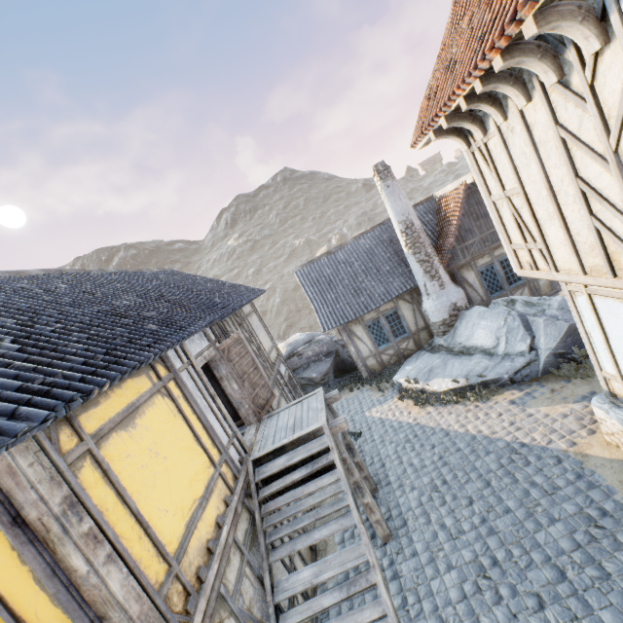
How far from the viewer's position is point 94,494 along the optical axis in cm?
321

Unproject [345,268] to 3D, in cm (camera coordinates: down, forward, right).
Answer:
(-205, 1476, 159)

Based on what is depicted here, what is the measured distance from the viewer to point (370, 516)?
6594mm

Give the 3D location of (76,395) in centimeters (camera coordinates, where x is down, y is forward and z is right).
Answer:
(77, 284, -214)

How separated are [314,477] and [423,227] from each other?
12.1 meters

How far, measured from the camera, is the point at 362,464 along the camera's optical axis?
312 inches

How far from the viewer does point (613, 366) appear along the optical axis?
5359 mm

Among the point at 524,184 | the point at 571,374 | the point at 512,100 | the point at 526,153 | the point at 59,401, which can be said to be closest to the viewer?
the point at 59,401

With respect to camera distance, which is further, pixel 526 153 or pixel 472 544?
pixel 472 544

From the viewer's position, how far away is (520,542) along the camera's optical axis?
214 inches

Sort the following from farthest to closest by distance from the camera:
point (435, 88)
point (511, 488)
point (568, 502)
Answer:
1. point (511, 488)
2. point (568, 502)
3. point (435, 88)

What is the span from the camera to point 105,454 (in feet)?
11.7

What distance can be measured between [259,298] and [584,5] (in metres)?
56.1

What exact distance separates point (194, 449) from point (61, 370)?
8.47 ft

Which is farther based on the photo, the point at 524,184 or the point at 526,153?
the point at 524,184

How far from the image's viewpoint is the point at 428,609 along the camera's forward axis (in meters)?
5.20

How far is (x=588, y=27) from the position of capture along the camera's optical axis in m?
2.57

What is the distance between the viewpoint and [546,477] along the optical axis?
6258 mm

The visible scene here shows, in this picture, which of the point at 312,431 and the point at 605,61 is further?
the point at 312,431

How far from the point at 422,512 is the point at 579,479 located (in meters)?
3.07

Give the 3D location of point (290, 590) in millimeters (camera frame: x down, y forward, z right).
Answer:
(4246, 4742, -319)

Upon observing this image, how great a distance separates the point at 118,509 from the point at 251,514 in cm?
290

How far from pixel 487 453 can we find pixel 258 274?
213 ft
